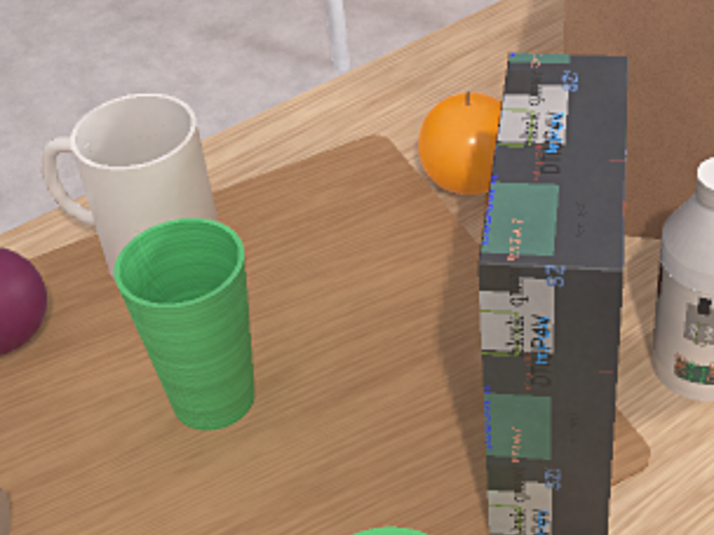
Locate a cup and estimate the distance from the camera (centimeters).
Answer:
(200, 329), 68.7 centimeters

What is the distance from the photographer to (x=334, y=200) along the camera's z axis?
2.939 feet

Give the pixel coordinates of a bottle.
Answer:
(712,285)

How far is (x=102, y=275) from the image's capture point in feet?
2.829

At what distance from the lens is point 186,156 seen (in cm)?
78.9

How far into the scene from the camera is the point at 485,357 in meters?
0.584

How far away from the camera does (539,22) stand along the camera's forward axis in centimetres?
104.2

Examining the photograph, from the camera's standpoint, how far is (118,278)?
690 mm

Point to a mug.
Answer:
(137, 186)
